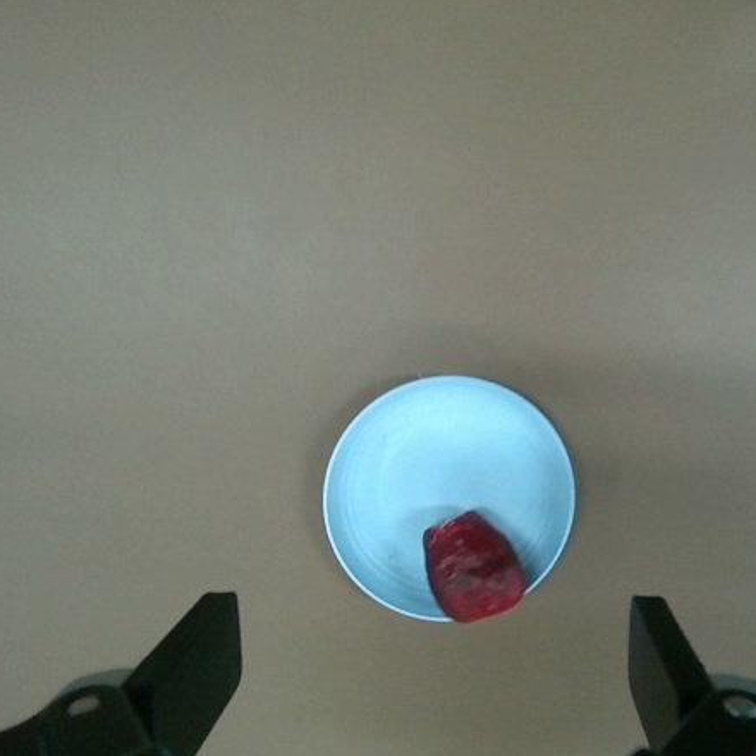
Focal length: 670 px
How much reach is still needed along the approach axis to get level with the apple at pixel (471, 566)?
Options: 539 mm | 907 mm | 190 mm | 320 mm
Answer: 320 mm
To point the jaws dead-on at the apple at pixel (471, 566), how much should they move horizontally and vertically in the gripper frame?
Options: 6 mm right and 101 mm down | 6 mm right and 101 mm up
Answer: 6 mm right and 101 mm down
